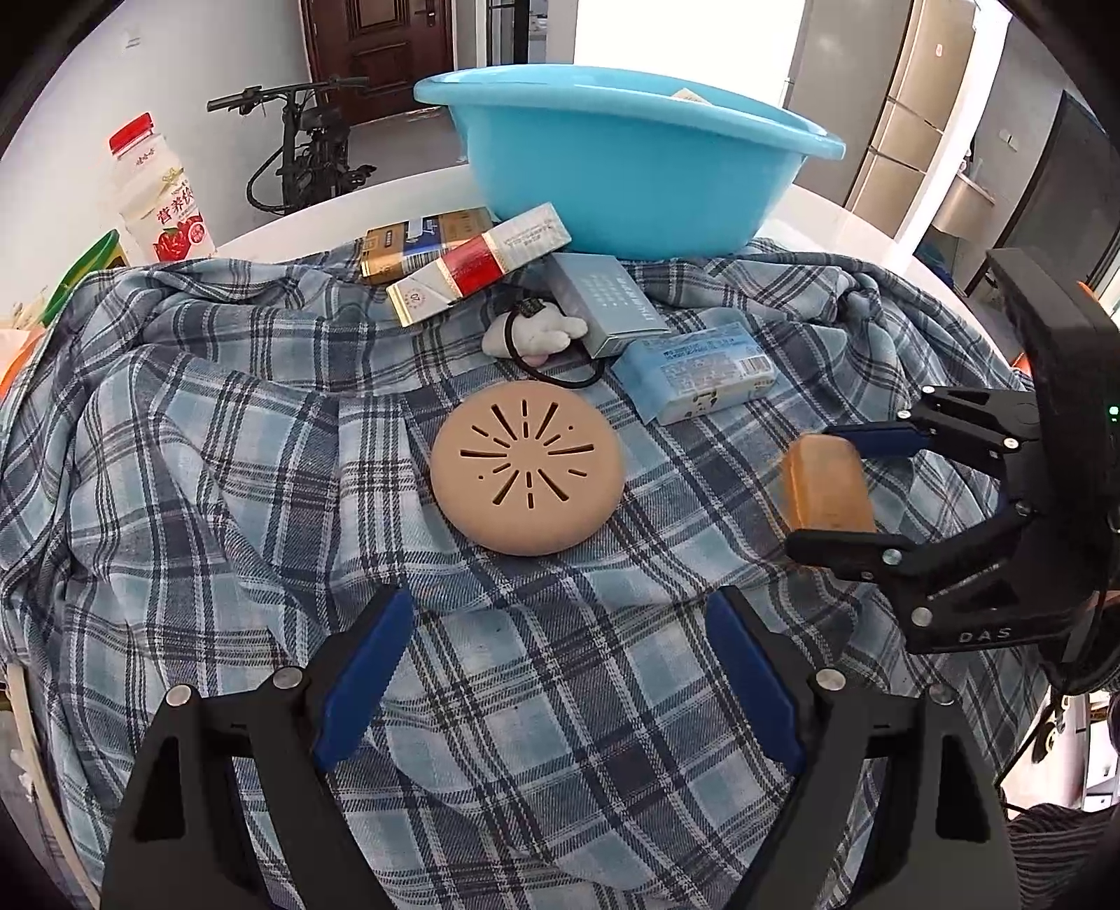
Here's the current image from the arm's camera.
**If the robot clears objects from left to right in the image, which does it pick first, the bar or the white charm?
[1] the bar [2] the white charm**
[2]

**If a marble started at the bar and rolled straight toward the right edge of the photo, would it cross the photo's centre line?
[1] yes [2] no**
[2]

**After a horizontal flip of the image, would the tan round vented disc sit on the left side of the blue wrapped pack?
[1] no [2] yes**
[1]

